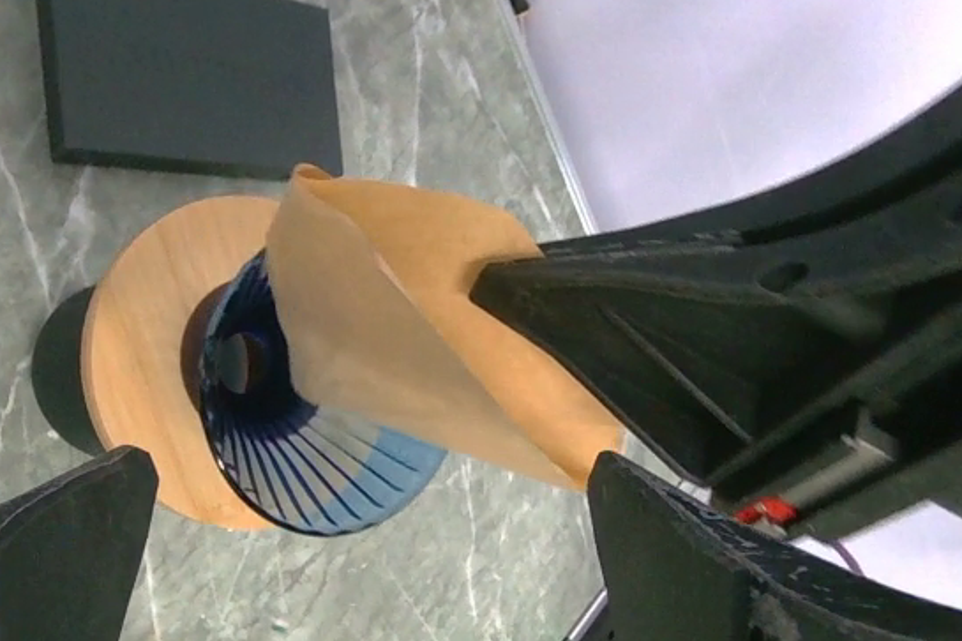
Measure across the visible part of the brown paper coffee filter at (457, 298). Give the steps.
True size ≈ 6.4 cm
Edge pixels: (412, 433), (489, 205)
Size in pixels = √((489 - 412)² + (433 - 205)²) = 241 px
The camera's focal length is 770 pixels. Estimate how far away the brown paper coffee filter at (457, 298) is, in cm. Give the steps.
Distance = focal length × true size / size in pixels = 770 × 6.4 / 241 = 20.4 cm
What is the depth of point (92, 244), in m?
0.381
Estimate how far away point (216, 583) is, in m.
0.414
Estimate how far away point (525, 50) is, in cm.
60.9
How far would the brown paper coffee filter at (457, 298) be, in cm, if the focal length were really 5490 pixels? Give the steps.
Distance = focal length × true size / size in pixels = 5490 × 6.4 / 241 = 145.8 cm
